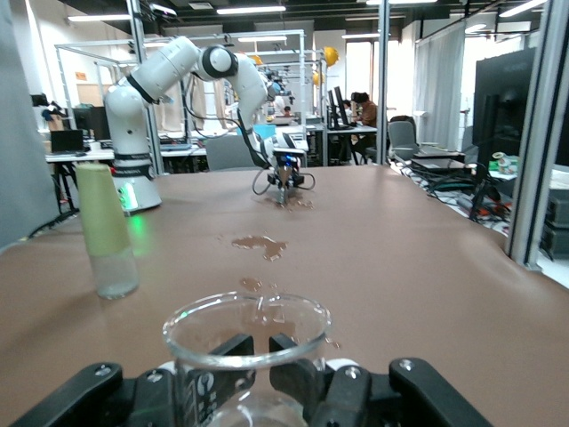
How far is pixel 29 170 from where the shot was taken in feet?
5.64

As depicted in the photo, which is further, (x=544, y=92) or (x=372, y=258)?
(x=372, y=258)

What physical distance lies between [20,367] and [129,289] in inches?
7.78

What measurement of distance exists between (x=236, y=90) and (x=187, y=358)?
4.001ft

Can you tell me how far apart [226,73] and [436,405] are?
1194mm

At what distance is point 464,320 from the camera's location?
508 millimetres

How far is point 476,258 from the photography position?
0.70 m

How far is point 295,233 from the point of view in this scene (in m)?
0.89

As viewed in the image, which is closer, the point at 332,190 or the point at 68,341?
the point at 68,341

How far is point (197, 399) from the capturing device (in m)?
0.09

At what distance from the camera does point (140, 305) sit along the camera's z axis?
589 mm

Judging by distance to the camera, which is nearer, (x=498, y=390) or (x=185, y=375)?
(x=185, y=375)

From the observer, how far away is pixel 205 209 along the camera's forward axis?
115.9 centimetres

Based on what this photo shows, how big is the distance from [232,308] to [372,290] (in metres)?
0.46

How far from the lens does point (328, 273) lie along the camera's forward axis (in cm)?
67.4

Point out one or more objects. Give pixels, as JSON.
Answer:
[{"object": "clear glass beaker", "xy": [244, 351]}]

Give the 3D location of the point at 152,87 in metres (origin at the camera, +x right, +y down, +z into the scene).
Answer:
(-0.411, -0.390, 1.049)

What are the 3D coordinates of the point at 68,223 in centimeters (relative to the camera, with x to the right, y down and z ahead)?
(-68.9, 2.8, 107.7)
